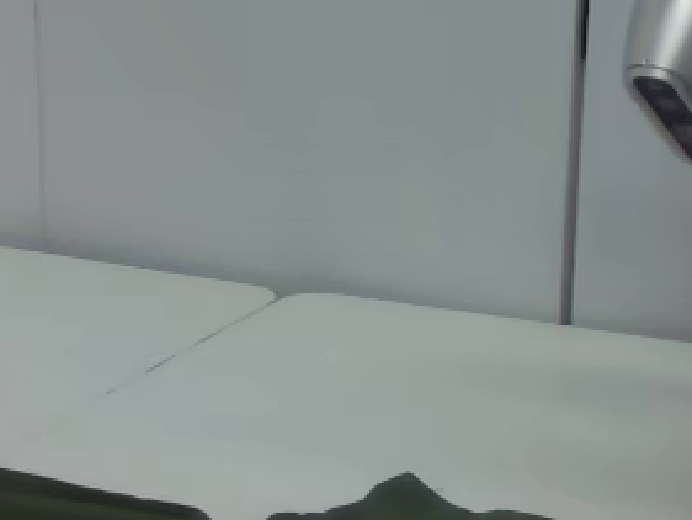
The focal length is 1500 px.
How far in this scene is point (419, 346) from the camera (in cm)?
87.2

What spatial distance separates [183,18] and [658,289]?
0.346m

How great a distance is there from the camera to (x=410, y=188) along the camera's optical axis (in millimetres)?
944

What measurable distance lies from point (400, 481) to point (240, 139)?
1.254ft

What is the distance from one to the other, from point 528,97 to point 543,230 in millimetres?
81

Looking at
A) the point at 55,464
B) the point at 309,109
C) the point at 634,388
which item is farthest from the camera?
the point at 309,109

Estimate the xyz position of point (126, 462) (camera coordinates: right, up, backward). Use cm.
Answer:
(-10.2, -9.4, -69.5)

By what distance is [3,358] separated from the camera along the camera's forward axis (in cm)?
83.3

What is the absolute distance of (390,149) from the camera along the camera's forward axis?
942 mm

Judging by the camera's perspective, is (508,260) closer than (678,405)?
No

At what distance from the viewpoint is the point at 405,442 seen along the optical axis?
2.392 ft

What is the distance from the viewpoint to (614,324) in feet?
2.987

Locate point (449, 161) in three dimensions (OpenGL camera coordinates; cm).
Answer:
(6.3, 6.1, -92.9)

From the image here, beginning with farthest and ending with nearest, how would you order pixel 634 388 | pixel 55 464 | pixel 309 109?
pixel 309 109 → pixel 634 388 → pixel 55 464

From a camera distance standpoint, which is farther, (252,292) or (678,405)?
(252,292)

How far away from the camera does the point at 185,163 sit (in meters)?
1.003

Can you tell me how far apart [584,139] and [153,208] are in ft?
0.993

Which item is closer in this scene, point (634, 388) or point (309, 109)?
point (634, 388)

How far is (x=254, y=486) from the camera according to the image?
67.1 cm

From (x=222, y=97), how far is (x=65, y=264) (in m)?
0.168

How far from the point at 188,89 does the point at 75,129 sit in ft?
0.318

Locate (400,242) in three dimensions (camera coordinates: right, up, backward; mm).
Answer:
(34, 11, -956)

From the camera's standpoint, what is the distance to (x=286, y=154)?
971 millimetres
